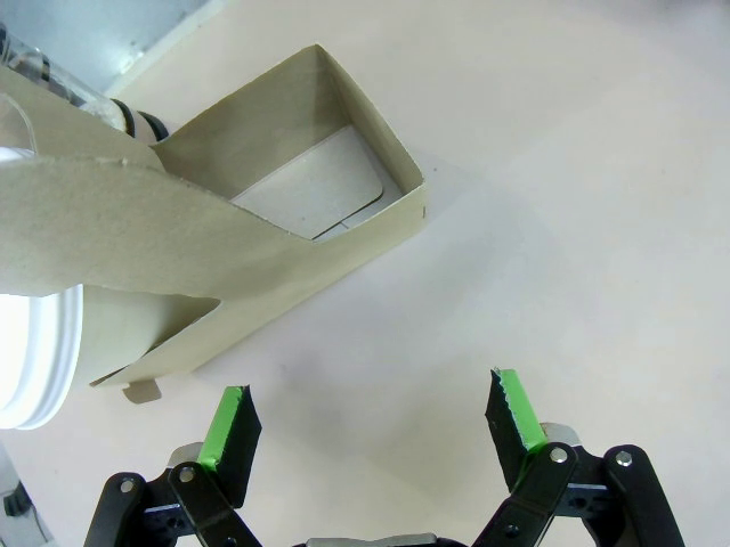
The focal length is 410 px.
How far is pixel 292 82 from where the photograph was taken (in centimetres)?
19.8

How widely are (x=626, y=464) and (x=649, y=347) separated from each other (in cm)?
17.5

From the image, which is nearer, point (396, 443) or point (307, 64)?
point (307, 64)

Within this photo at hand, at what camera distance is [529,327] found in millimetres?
226

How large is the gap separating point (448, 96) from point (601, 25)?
144mm

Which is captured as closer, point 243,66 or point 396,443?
point 396,443

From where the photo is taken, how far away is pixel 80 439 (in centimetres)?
26.3

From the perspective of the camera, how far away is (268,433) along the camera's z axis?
0.794 ft

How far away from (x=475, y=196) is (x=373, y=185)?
61mm

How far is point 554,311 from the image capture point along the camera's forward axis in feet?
0.736

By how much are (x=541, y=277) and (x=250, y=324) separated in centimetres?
17.0

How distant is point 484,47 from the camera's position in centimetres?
24.3

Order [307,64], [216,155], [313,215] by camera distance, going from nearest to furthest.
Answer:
[307,64] → [216,155] → [313,215]

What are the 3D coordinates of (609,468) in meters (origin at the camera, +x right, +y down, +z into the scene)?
(0.059, 0.046, 0.080)

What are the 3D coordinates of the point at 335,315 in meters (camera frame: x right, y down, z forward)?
(-0.017, 0.021, 0.242)

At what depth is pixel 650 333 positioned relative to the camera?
0.702 ft

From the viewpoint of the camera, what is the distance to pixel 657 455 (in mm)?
206

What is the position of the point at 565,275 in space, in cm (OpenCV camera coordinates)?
(11.8, -0.3, 22.5)

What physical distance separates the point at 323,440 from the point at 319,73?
0.689 feet

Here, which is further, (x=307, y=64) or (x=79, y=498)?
(x=79, y=498)

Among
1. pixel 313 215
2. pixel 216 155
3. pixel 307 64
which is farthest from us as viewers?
pixel 313 215

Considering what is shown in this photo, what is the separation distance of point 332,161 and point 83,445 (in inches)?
11.57

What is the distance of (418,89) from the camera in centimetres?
24.6
